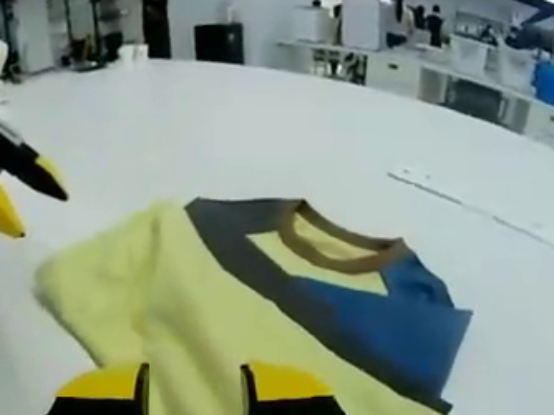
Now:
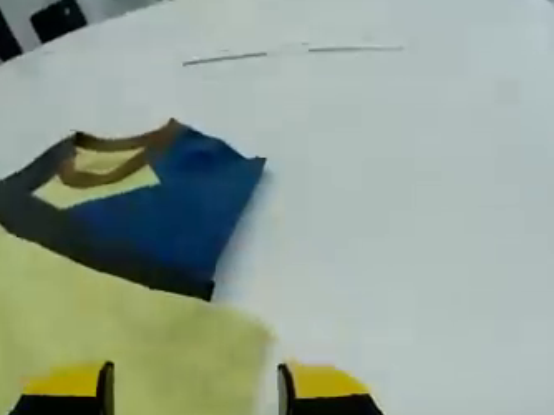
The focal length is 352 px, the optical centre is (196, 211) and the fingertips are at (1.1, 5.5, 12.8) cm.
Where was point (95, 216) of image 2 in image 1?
[326, 299]
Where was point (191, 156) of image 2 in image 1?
[416, 284]
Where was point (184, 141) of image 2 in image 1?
[411, 267]
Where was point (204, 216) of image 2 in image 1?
[432, 346]
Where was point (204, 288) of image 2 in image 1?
[441, 406]
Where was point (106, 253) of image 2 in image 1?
[347, 343]
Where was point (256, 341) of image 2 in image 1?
out of view
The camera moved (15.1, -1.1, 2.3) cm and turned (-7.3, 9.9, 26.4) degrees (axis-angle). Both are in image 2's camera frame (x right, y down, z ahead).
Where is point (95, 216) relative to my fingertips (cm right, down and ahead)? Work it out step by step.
Same point in image 1: (326, 299)
Lens distortion: too large to triangulate
Estimated depth ≈ 26.2 cm
Right of the camera ≈ -7.7 cm
Down from the camera ≈ 0.4 cm
Offset = (right, down, depth) - fingertips = (-7.7, 0.4, 26.2) - (1.1, 5.5, 12.8) = (-8.8, -5.1, 13.4) cm
Would the fingertips close on that exact spot? no
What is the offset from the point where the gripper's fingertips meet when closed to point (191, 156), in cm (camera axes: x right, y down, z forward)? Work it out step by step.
Same point in image 1: (416, 284)
Lens distortion: too large to triangulate
Estimated depth ≈ 27.0 cm
Right of the camera = (x - centre x) * depth / focal length = (191 - 196) * 27.0 / 352 = -0.4 cm
Down from the camera = (y - centre y) * depth / focal length = (156 - 211) * 27.0 / 352 = -4.2 cm
Offset = (right, down, depth) - fingertips = (-0.4, -4.2, 27.0) - (1.1, 5.5, 12.8) = (-1.5, -9.7, 14.2) cm
Would the fingertips close on that exact spot? no
